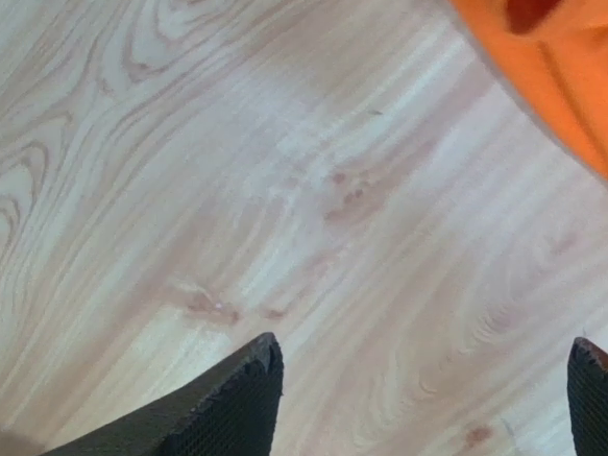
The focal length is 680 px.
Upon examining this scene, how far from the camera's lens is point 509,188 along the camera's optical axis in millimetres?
311

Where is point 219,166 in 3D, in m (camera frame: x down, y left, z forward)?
(-0.027, 0.035, 0.310)

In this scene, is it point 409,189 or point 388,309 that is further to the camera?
point 388,309

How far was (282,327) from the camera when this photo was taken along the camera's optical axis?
345 mm

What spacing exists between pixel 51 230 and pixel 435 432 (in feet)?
0.733

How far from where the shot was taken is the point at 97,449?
0.293 ft

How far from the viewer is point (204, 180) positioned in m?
0.313

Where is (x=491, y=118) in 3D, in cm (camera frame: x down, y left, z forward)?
(-4.9, -8.4, 29.7)

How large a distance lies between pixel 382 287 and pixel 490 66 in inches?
4.65

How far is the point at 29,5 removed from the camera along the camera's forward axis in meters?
0.284

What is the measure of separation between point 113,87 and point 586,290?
0.798ft

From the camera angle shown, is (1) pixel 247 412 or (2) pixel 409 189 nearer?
(1) pixel 247 412

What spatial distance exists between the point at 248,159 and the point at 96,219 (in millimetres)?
74

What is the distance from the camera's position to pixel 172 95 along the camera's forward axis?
29.7 centimetres

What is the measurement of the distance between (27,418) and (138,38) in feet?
0.674

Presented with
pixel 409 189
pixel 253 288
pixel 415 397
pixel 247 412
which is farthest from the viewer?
pixel 415 397

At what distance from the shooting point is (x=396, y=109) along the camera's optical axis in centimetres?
29.7

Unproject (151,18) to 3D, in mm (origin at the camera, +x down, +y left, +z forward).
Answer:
(-82, 58, 284)

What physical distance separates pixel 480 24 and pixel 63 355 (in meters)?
0.251

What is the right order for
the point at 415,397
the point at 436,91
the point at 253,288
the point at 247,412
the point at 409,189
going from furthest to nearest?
the point at 415,397
the point at 253,288
the point at 409,189
the point at 436,91
the point at 247,412

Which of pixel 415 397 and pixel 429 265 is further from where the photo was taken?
pixel 415 397

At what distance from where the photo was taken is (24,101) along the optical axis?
0.984 ft

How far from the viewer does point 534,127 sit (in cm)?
29.8
